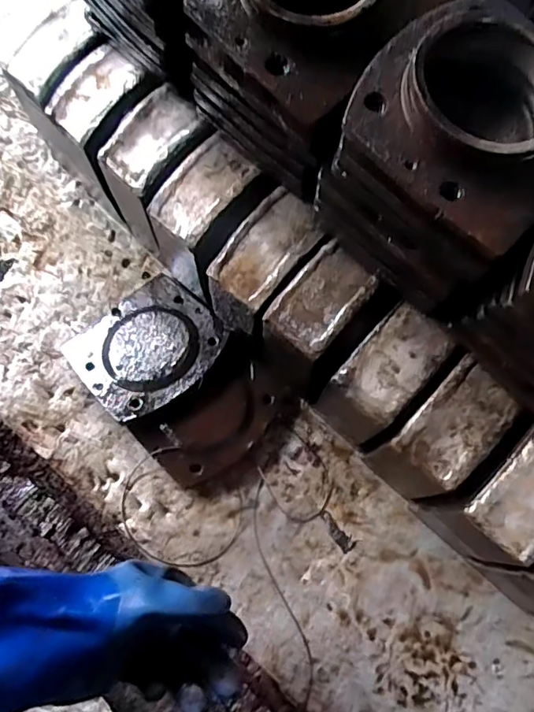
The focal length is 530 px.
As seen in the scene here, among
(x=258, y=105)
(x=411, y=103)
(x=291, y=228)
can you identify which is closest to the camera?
(x=411, y=103)

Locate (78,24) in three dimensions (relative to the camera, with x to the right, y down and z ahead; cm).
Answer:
(-19.9, -35.0, 55.3)

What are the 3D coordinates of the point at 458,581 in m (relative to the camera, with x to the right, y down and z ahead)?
(0.199, 0.234, 0.545)

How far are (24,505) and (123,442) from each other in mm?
120

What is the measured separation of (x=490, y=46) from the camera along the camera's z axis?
1.129ft

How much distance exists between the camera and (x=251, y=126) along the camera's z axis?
0.45 meters

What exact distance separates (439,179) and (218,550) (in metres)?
0.41

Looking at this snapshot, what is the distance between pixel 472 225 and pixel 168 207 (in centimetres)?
27.9

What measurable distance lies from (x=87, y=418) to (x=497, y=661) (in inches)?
19.34

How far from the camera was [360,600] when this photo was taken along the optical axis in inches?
20.99

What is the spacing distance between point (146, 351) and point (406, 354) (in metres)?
0.29

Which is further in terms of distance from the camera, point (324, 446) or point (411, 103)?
point (324, 446)

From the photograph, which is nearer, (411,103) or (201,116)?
(411,103)

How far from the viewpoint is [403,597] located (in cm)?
53.9

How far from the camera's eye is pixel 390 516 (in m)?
0.57

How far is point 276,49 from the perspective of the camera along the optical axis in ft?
1.24

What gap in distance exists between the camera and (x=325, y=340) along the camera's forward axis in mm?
445

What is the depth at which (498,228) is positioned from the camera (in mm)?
324

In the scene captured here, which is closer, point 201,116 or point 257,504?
point 201,116

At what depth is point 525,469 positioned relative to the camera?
404mm

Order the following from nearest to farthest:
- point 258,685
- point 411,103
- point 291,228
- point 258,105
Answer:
point 411,103
point 258,105
point 291,228
point 258,685

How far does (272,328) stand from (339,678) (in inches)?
13.48

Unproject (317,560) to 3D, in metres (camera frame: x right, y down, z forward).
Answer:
(0.053, 0.212, 0.544)
